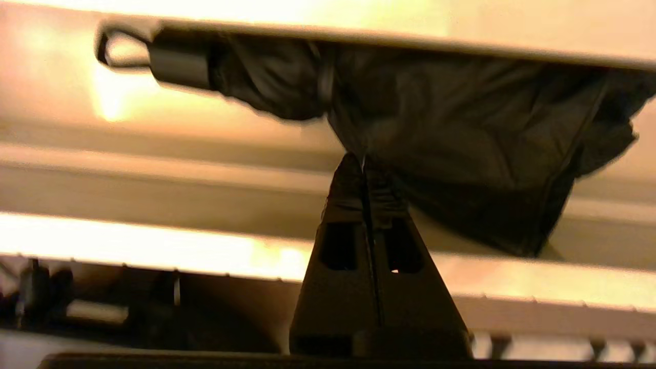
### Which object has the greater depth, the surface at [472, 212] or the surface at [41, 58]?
The surface at [41, 58]

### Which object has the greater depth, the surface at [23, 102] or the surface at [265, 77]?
The surface at [23, 102]

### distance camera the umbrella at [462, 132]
~16.5 centimetres

